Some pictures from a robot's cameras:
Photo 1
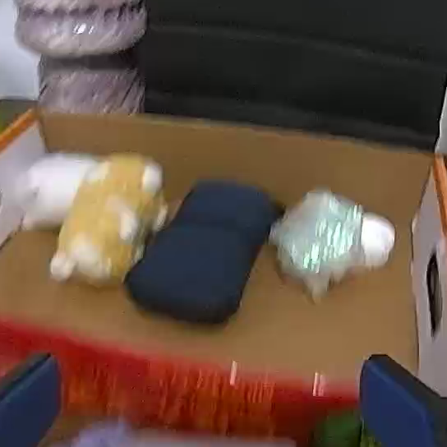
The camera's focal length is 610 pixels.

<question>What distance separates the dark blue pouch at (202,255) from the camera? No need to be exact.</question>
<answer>The dark blue pouch at (202,255) appears at a camera distance of 39 cm.</answer>
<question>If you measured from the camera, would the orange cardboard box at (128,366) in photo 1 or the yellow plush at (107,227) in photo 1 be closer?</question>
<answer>Of the two, the orange cardboard box at (128,366) in photo 1 and the yellow plush at (107,227) in photo 1, the one nearest the camera is the orange cardboard box.</answer>
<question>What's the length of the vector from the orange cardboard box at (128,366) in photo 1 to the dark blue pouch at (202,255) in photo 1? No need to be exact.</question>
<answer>The distance separating the orange cardboard box at (128,366) in photo 1 and the dark blue pouch at (202,255) in photo 1 is roughly 12 cm.</answer>
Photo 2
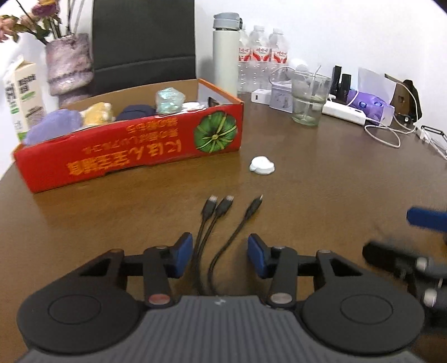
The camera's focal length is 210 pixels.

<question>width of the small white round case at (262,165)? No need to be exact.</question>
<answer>To fit around the small white round case at (262,165), the fingers should spread 3 cm.</answer>
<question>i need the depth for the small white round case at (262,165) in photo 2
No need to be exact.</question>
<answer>As far as I can tell, the small white round case at (262,165) in photo 2 is 25 cm from the camera.</answer>
